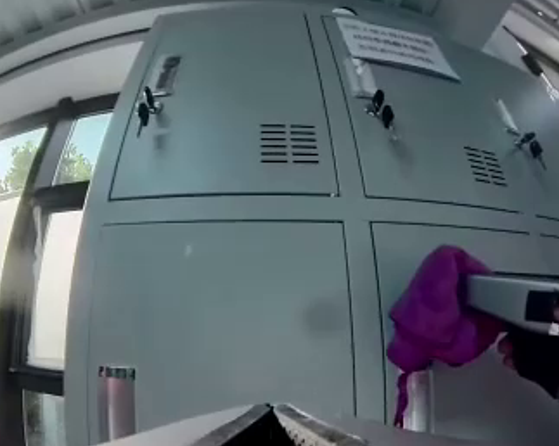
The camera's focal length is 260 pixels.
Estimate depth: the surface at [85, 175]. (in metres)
1.127
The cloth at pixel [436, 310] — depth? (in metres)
0.160
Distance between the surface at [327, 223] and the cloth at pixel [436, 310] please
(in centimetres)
13.9
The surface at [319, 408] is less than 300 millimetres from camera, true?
Yes.
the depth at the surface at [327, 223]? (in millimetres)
272
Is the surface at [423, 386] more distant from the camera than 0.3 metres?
No.
